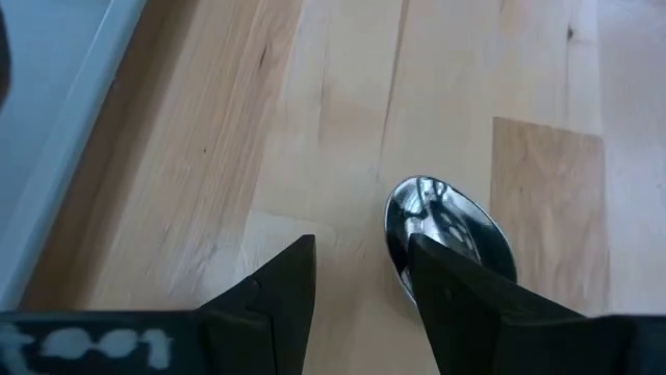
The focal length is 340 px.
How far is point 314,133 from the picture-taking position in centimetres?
13.1

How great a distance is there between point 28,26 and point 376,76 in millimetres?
142

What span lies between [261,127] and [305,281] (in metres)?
0.070

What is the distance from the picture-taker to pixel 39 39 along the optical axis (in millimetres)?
134

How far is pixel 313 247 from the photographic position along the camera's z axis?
96 mm

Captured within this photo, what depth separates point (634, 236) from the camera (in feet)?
0.415

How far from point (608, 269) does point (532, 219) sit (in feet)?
0.105

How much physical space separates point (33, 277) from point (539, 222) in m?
0.179

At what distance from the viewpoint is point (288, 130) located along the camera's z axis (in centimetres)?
13.1

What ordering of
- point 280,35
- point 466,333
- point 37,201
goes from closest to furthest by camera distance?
1. point 466,333
2. point 37,201
3. point 280,35

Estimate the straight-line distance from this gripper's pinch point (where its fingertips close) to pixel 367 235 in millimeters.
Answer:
12

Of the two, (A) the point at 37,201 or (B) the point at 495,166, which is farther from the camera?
(B) the point at 495,166

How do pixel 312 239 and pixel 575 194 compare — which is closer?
pixel 312 239

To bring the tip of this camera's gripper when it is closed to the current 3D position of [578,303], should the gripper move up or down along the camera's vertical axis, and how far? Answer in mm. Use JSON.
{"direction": "down", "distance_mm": 21}

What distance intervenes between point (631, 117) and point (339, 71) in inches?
4.90

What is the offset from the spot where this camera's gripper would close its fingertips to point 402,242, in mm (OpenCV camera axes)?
(12, -2, 2)

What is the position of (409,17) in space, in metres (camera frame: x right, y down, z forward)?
(0.033, -0.077, 0.149)

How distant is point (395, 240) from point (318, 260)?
1.09 inches

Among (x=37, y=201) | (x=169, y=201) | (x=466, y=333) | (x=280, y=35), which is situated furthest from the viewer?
(x=280, y=35)

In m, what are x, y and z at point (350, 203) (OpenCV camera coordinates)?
(0.006, 0.005, 0.124)

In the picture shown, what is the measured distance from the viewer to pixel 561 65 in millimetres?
146

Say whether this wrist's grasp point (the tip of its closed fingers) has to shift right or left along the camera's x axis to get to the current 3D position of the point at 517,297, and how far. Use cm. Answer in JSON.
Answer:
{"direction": "right", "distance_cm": 2.5}

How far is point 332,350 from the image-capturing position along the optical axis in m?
0.110

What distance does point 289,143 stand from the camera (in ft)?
0.425

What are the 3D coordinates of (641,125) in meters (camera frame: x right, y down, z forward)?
(0.129, -0.027, 0.140)

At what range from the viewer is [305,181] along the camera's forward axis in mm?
126
